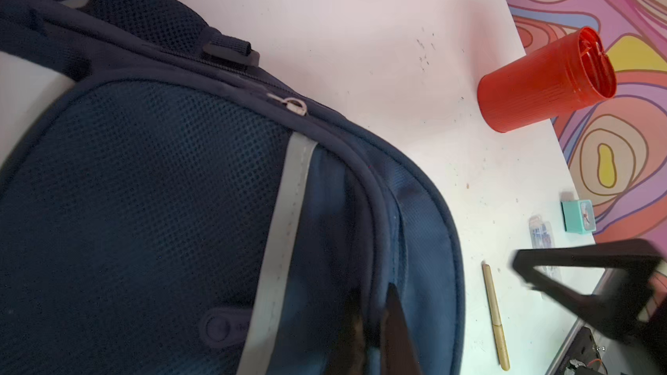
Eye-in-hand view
Looking at the picture, would you say the red cup is left or right of the bag near (219, 246)? Right.
The bag near (219, 246) stays put; to reach it, must the red cup move farther from the camera or closer to it? Closer.
Does the red cup come in wider than 6.9 inches? Return a boolean. False
